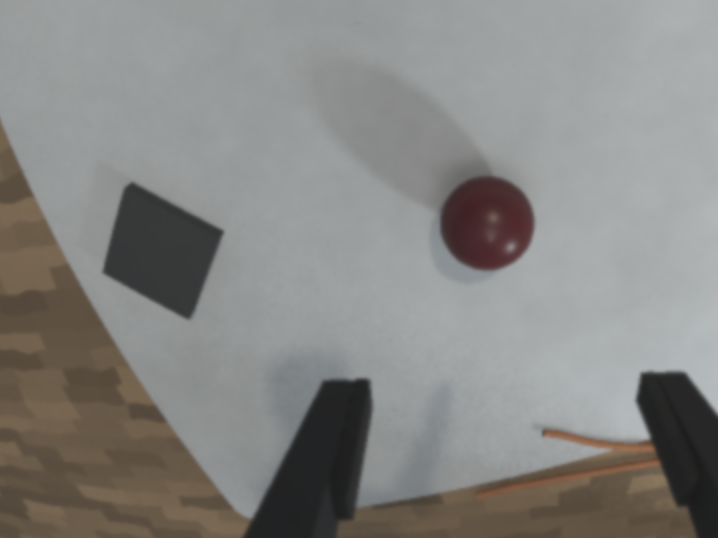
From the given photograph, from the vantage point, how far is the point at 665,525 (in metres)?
0.328

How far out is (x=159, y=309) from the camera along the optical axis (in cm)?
29.0

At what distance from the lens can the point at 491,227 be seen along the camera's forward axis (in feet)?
0.673

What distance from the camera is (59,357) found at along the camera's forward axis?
0.322 meters

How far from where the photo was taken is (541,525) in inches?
13.20

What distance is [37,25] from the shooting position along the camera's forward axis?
0.229m

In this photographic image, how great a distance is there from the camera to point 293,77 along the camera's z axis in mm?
226
